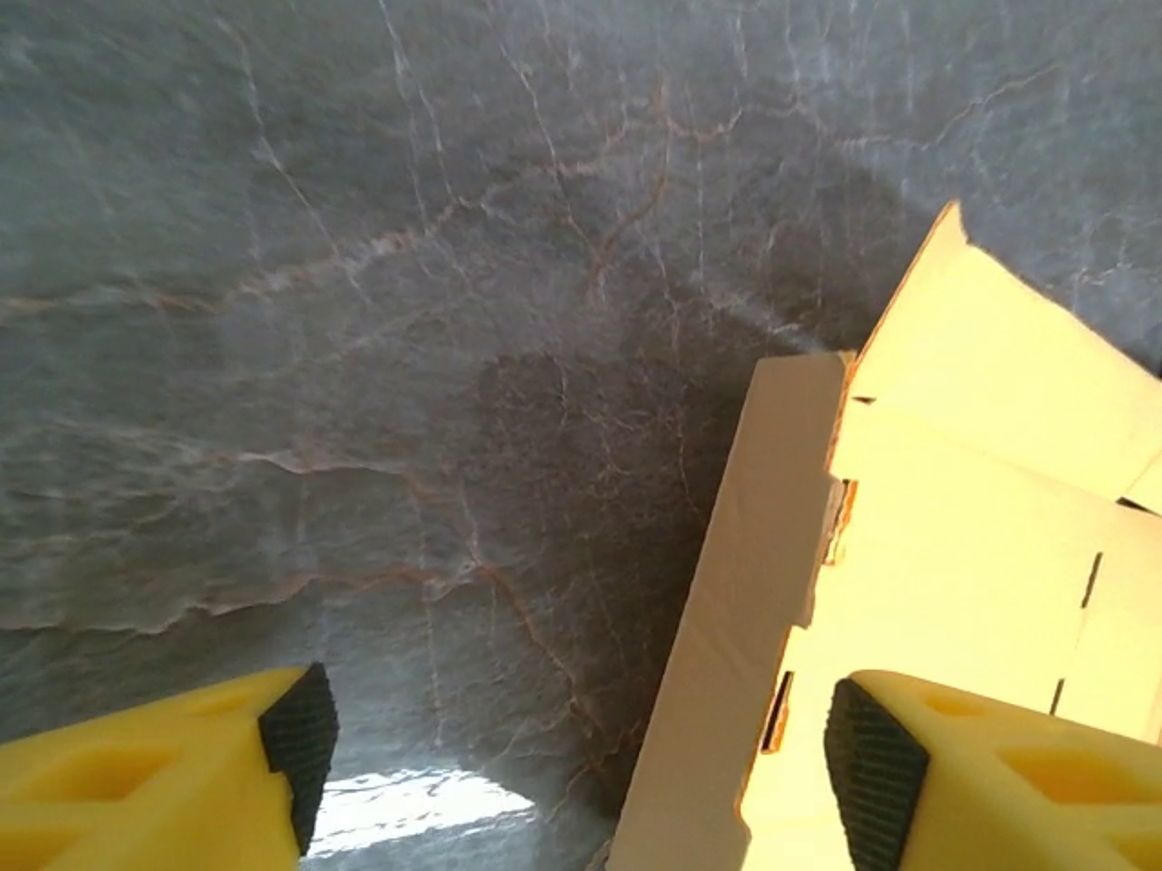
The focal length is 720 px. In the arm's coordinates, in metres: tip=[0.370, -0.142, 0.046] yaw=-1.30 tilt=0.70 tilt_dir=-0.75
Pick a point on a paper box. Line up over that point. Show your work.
Paper box: pixel (941, 494)
Going straight down, the gripper lands at: (467, 625)
Error right in the picture ≈ 0.131 m
Error up in the picture ≈ 0.008 m
Picture right, in the arm's axes = (cos(yaw), sin(yaw)) = (cos(-1.30), sin(-1.30)) = (0.267, -0.964)
Picture up, in the arm's axes = (-sin(yaw), cos(yaw)) = (0.964, 0.267)
Move = error right × picture right + error up × picture up = 0.131 × (0.267, -0.964) + 0.008 × (0.964, 0.267) = (0.043, -0.124) m
New position = tip + move = (0.370, -0.142) + (0.043, -0.124) = (0.413, -0.266) m
Distance to move = √(0.043² + (-0.124)²) = 0.131 m
Lined up before the move (within 0.02 m)? 0.131 ≥ 0.02, so no
